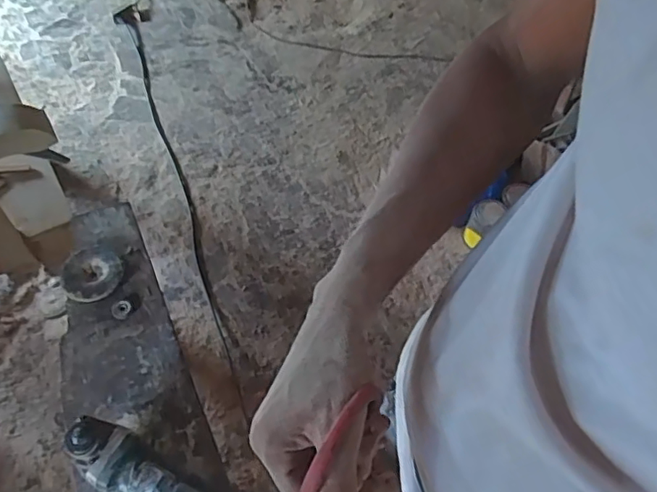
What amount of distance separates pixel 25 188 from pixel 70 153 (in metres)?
0.629

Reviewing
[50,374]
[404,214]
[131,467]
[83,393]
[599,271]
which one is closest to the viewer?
[599,271]

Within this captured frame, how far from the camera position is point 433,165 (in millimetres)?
437

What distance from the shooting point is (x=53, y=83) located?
6.839ft

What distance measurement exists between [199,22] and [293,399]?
7.373ft

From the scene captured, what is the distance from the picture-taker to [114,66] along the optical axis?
7.019 feet

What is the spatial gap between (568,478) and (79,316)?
0.731 meters

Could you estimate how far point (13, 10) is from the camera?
90.77 inches

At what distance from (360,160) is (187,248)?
2.095 feet

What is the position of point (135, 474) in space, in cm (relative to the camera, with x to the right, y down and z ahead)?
(-22.7, 26.9, 66.5)

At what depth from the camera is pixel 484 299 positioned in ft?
1.194

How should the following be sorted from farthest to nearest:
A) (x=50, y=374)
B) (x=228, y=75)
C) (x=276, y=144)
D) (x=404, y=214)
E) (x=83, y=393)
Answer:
(x=228, y=75) > (x=276, y=144) > (x=50, y=374) > (x=83, y=393) > (x=404, y=214)

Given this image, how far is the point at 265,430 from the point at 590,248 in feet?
0.754

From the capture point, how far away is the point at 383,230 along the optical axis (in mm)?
414

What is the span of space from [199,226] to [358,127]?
66.0 cm

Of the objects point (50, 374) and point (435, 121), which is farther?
point (50, 374)

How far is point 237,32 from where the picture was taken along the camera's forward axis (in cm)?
230.6

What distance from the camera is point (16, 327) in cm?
157.6

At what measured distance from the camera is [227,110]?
79.48 inches

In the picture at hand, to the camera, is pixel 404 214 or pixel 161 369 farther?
pixel 161 369

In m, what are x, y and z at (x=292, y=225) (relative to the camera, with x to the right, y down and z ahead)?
(-0.113, -0.064, 1.767)

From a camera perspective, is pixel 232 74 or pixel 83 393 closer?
pixel 83 393

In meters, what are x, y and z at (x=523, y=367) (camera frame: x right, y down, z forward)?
(0.105, 0.066, 0.314)
